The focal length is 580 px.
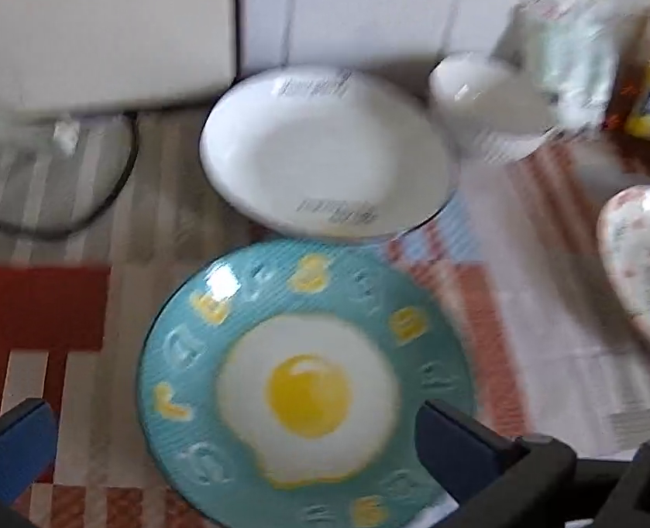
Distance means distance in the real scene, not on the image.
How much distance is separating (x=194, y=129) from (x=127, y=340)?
8.61 inches

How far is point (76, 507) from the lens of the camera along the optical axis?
30.2cm

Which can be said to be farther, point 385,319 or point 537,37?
point 537,37

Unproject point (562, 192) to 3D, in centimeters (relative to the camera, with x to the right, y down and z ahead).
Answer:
(23.3, -6.9, 52.7)

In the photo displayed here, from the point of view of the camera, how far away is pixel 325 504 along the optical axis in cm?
30.7

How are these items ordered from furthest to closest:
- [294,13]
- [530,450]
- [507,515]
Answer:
[294,13] → [530,450] → [507,515]

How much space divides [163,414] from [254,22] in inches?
13.63

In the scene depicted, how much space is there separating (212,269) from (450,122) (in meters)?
0.249

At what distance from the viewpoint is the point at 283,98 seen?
519mm

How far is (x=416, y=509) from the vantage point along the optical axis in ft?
0.968

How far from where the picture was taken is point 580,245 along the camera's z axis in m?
0.488

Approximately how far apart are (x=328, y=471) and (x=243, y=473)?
0.050 meters

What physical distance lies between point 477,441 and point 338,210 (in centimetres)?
35.3

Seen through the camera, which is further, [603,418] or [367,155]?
[367,155]

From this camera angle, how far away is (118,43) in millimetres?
442

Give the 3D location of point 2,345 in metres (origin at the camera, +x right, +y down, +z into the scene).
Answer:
(-0.219, 0.056, 0.352)

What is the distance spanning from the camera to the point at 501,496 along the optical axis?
7.9 centimetres

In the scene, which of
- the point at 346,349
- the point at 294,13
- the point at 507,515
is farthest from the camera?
the point at 294,13

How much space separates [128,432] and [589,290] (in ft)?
1.233

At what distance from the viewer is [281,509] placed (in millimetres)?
296

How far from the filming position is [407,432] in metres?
0.344

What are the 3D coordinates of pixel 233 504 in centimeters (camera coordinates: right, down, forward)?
(-4.5, 12.8, 28.7)

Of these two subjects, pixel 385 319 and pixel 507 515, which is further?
pixel 385 319
